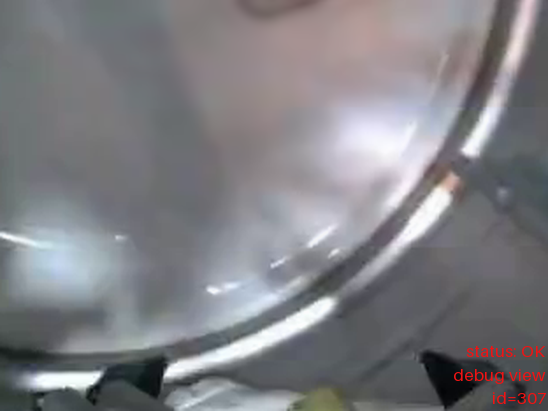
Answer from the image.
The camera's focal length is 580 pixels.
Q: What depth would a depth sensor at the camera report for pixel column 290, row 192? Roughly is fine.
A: roughly 50 centimeters
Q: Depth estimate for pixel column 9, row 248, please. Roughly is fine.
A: roughly 48 centimeters
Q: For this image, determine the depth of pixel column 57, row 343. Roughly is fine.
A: roughly 50 centimeters
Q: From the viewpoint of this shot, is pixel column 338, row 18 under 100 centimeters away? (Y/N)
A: Y
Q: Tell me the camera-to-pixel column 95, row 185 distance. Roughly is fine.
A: roughly 48 centimeters
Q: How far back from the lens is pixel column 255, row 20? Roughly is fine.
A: roughly 44 centimeters
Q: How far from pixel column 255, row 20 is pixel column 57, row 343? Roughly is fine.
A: roughly 32 centimeters
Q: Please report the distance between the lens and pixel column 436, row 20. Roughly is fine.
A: roughly 45 centimeters
